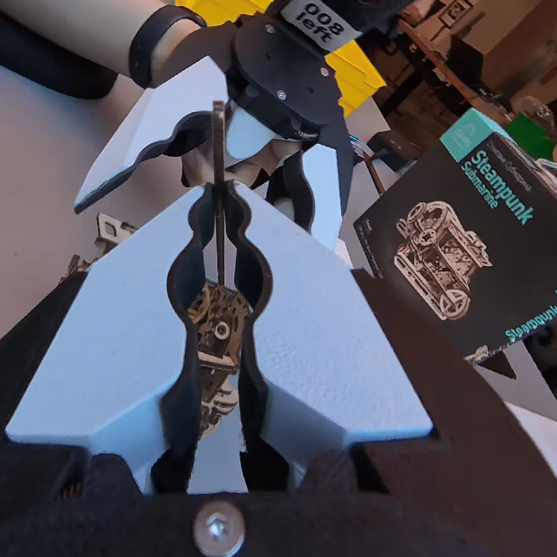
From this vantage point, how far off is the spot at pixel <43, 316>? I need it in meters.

Estimated at 0.081 meters.

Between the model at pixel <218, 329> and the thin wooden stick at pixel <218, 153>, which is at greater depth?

The model, I'd say.

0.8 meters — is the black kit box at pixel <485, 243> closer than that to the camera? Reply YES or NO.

YES

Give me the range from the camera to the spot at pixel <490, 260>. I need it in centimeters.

37.8 centimeters, roughly.

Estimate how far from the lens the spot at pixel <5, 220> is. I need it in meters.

The spot at pixel <5, 220> sits about 0.244 meters away.

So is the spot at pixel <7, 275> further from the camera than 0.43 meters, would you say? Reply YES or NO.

NO

